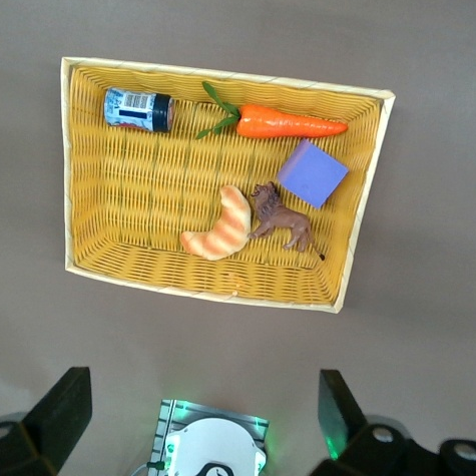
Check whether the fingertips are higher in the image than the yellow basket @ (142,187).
No.

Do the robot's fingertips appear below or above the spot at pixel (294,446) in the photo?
The robot's fingertips appear above the spot at pixel (294,446) in the photo.

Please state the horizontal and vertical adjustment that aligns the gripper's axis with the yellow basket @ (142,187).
Go 116 mm to the left and 84 mm up.

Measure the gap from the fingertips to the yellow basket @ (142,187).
Around 426 mm, I'd say.

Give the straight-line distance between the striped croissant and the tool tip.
About 369 mm from the striped croissant.

